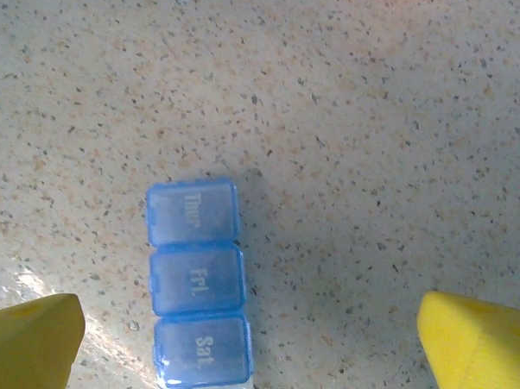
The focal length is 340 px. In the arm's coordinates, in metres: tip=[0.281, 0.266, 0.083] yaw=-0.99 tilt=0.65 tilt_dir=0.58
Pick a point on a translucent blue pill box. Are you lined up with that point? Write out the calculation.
Translucent blue pill box: pixel (204, 352)
Spot straight below the gripper: (249, 290)
Error right in the image ≈ -0.019 m
Error up in the image ≈ -0.025 m
Image right, in the arm's axes = (cos(yaw), sin(yaw)) = (cos(-0.99), sin(-0.99)) = (0.549, -0.836)
Image up, in the arm's axes = (-sin(yaw), cos(yaw)) = (0.836, 0.549)
Move = error right × image right + error up × image up = -0.019 × (0.549, -0.836) + (-0.025) × (0.836, 0.549) = (-0.031, 0.002) m
Target = tip + move = (0.281, 0.266) + (-0.031, 0.002) = (0.250, 0.268) m
Length of the move = √((-0.031)² + 0.002²) = 0.031 m
Lined up (within 0.02 m)? 0.031 ≥ 0.02, so no
